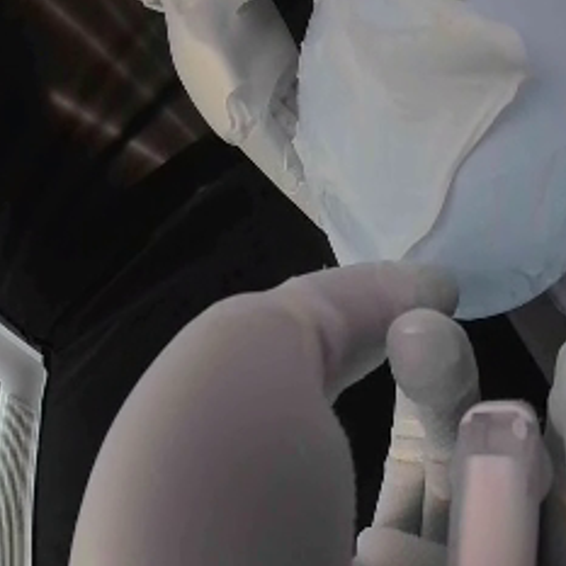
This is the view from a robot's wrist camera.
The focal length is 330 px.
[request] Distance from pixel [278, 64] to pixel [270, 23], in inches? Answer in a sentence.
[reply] The estimated distance from pixel [278, 64] to pixel [270, 23] is 1.0 in.
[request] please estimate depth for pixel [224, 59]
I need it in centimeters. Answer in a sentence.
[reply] Measured from the camera, pixel [224, 59] is 19.9 cm away.
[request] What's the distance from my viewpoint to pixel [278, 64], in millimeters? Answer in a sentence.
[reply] Relative to the camera, pixel [278, 64] sits at a depth of 219 mm.
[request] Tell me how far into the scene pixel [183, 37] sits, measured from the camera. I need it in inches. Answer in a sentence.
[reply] Looking through the camera, pixel [183, 37] is about 7.8 in away.
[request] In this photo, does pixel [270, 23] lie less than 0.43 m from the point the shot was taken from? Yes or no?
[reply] Yes.
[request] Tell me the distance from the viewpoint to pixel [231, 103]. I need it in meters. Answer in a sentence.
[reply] Looking through the camera, pixel [231, 103] is about 0.204 m away.
